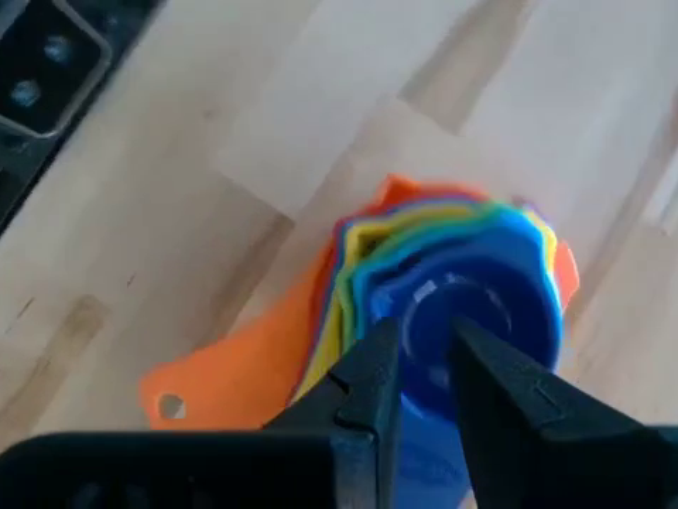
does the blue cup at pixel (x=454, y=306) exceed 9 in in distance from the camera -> no
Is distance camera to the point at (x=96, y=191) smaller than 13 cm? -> no
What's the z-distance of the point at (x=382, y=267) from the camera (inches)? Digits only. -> 5.0
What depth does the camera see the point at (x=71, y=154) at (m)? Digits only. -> 0.195
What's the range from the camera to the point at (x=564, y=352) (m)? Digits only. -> 0.202
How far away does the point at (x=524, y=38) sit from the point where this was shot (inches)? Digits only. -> 7.9
